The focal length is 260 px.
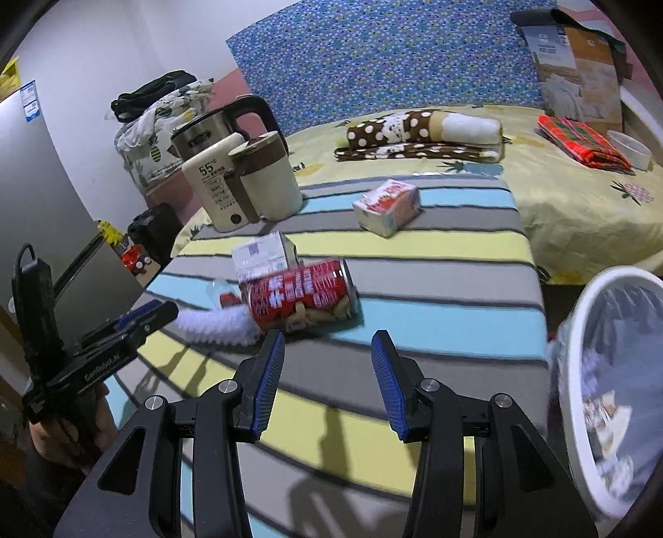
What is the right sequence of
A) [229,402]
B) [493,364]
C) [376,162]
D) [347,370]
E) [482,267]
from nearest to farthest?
[229,402], [493,364], [347,370], [482,267], [376,162]

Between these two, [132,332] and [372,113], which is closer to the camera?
[132,332]

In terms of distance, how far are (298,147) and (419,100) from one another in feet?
2.235

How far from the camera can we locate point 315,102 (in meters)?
1.193

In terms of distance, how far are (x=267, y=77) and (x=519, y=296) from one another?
1.596 m

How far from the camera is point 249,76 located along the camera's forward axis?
113.8 cm

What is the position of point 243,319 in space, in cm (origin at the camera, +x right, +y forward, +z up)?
(-7.0, 20.7, -3.9)

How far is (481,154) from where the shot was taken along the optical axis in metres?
0.497

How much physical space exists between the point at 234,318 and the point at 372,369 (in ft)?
0.401

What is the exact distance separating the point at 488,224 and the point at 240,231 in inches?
15.35

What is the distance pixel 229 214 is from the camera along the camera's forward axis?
0.429 m

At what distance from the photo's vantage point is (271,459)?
141 millimetres

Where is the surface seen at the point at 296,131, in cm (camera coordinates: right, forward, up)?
(-17.3, 135.5, 86.0)

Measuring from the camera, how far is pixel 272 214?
1.304 ft

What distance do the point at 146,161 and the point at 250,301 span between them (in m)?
1.163

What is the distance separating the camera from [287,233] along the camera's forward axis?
36.6 cm

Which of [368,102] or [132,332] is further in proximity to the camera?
[368,102]

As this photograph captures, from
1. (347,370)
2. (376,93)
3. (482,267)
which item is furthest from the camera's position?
(376,93)

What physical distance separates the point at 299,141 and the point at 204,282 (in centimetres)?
105.2

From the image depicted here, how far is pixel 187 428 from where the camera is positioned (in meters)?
0.062

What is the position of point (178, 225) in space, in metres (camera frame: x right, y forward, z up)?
(-0.699, 1.054, 0.231)

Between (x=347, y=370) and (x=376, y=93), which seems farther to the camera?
(x=376, y=93)

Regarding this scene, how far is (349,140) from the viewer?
0.693 meters
